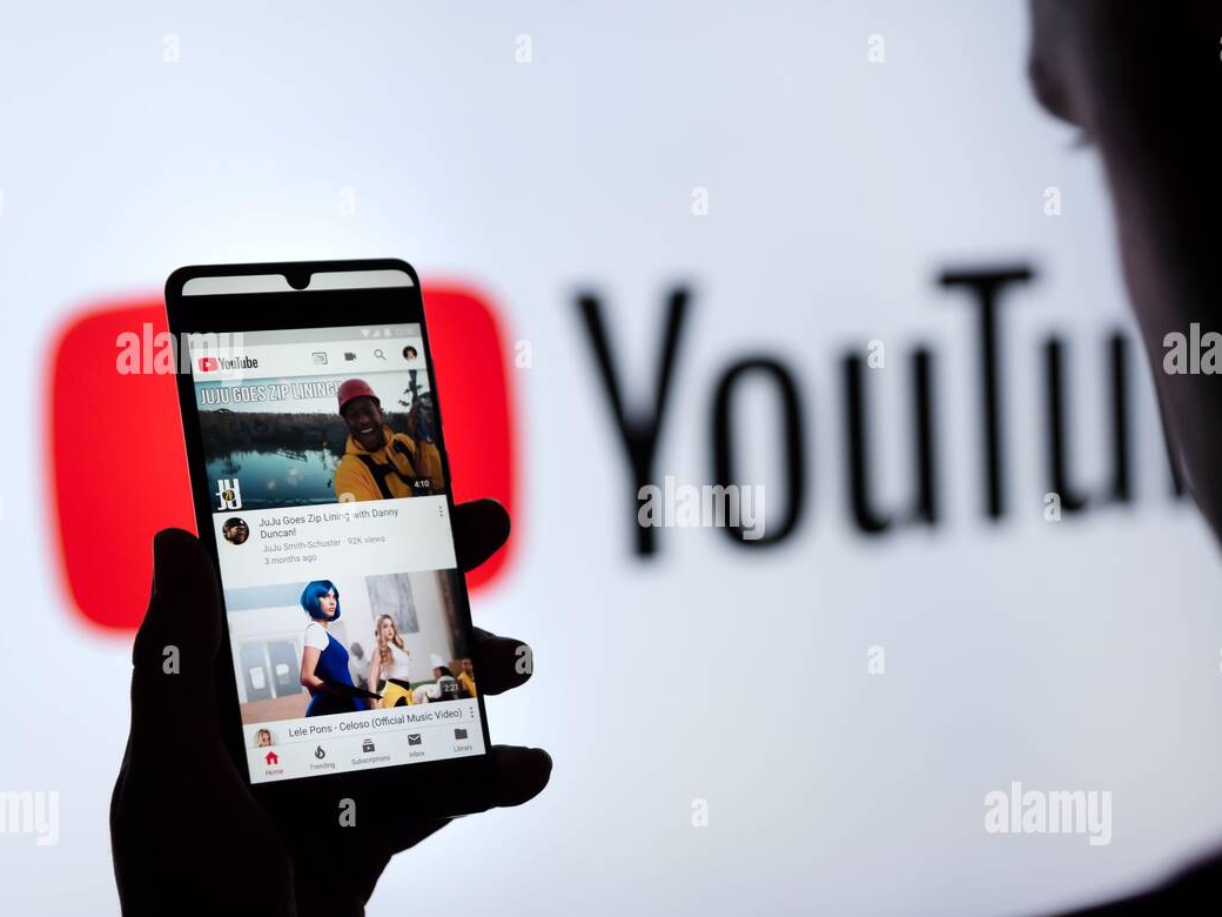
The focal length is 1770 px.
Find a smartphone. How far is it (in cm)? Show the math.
Location: (330, 534)
Opposite edges: (280, 263), (381, 804)
Apparent size = sqrt((381 - 280)^2 + (804 - 263)^2) = 550 px
Physical size ≈ 15.5 cm
Depth = focal length * physical size / apparent size = 1770 * 15.5 / 550 = 49.9 cm
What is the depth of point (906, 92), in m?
0.576
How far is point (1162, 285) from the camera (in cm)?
58.7
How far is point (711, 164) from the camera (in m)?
0.569
